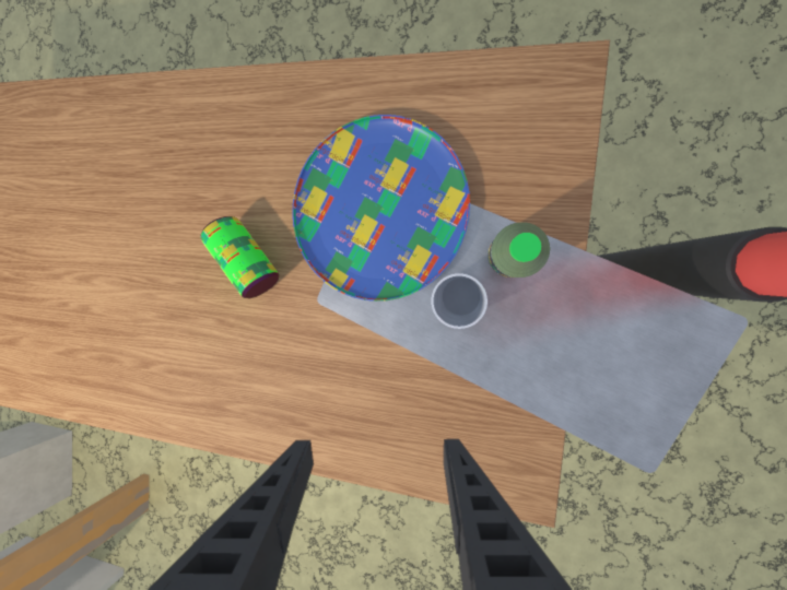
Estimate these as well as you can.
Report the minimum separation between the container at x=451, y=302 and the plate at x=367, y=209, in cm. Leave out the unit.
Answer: 1.2
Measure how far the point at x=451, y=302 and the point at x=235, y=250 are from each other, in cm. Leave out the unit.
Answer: 33.4
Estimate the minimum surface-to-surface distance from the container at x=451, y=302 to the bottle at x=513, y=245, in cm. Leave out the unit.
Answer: 2.7
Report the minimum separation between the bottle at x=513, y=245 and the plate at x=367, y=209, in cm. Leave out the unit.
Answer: 3.8
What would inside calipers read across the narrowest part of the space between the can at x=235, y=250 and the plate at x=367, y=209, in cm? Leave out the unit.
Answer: 4.9
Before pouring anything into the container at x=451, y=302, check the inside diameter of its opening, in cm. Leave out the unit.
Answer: 6.1
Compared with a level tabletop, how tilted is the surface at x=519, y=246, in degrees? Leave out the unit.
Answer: 0
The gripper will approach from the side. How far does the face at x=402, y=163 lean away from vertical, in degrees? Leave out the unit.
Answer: 90
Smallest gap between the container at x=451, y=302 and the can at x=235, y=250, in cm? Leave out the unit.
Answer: 25.5
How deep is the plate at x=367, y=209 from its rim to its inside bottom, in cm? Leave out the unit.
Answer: 1.6
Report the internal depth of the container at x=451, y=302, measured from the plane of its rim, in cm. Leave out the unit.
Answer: 9.3
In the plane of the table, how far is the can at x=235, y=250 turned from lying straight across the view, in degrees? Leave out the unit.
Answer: 51
